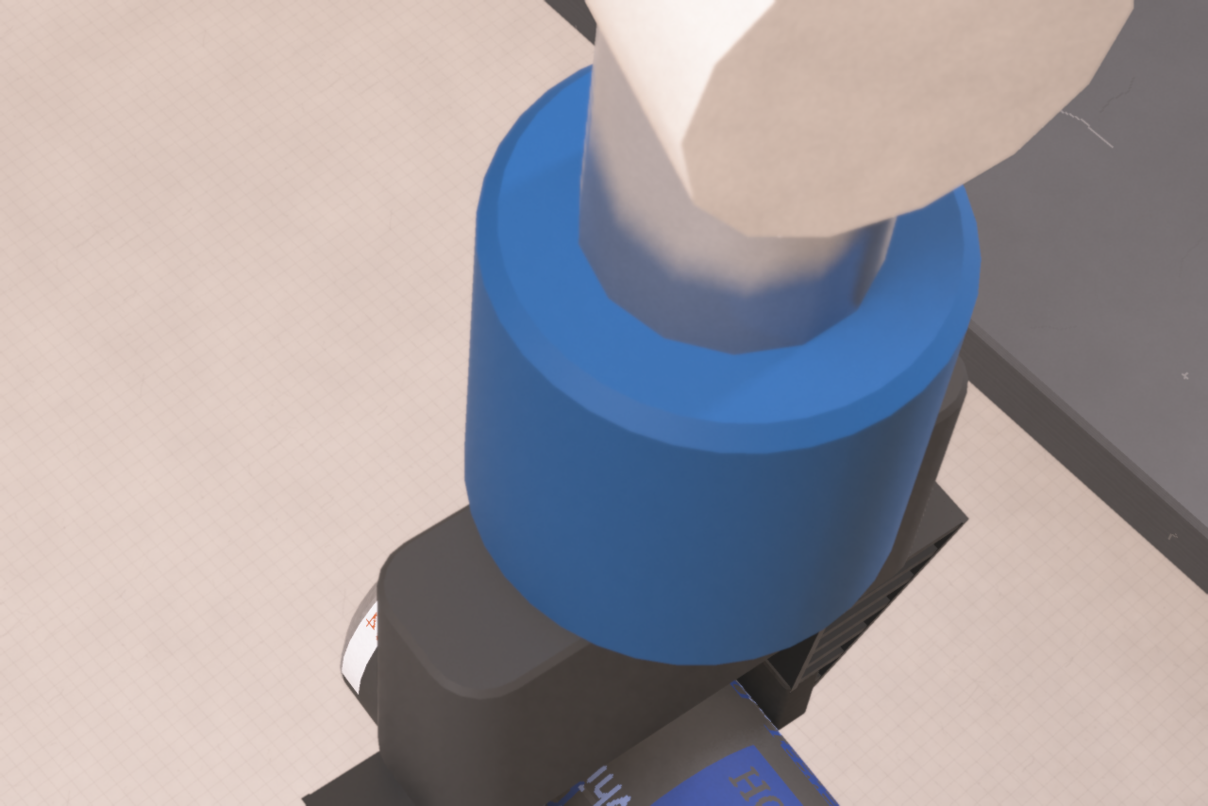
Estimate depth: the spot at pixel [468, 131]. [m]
2.00 m or so.

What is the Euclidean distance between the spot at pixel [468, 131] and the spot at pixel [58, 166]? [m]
Around 0.31 m.

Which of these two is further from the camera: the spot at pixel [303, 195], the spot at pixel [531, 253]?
The spot at pixel [303, 195] is farther.

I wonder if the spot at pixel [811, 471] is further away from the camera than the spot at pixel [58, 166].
no

